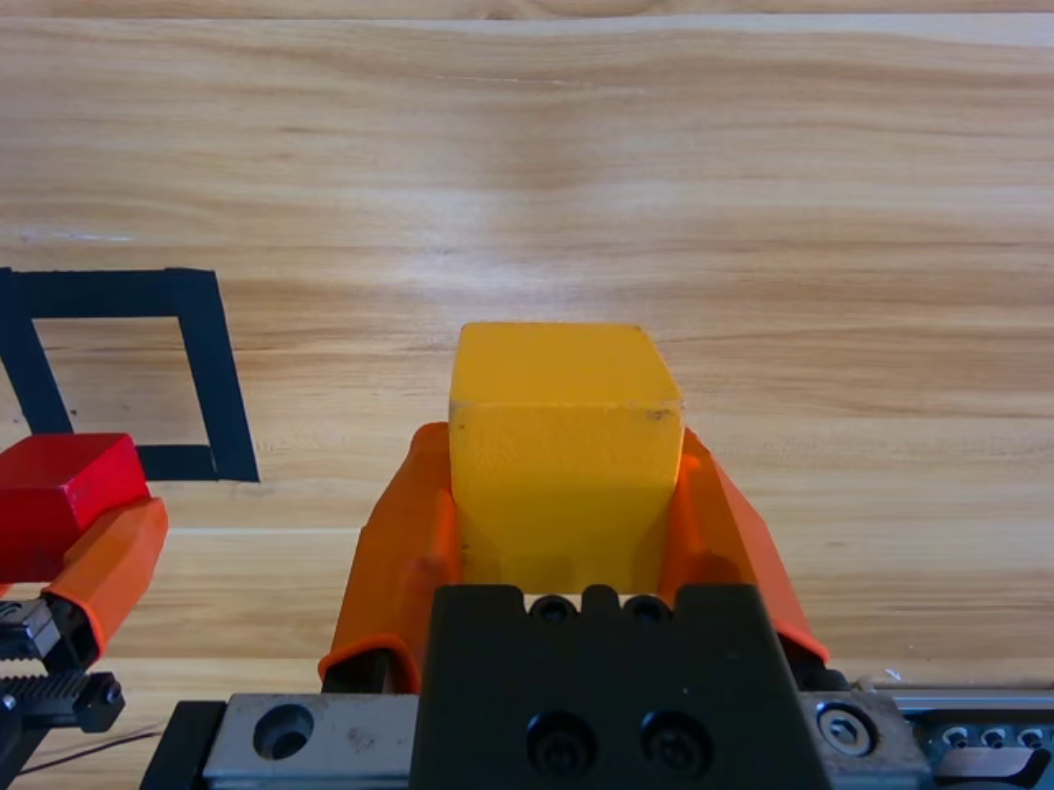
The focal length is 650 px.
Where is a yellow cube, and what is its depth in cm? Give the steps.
Location: (565, 410)
Endpoints: (452, 457), (679, 457)
Size in the image = 679 - 452 = 227 px
Actual size ≈ 4.0 cm
Distance = focal length × actual size / size in the image = 650 × 4.0 / 227 = 11.5 cm
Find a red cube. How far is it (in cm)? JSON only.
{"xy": [60, 478], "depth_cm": 21.6}
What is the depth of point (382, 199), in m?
0.245
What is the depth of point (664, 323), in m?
0.269
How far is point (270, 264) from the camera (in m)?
0.257
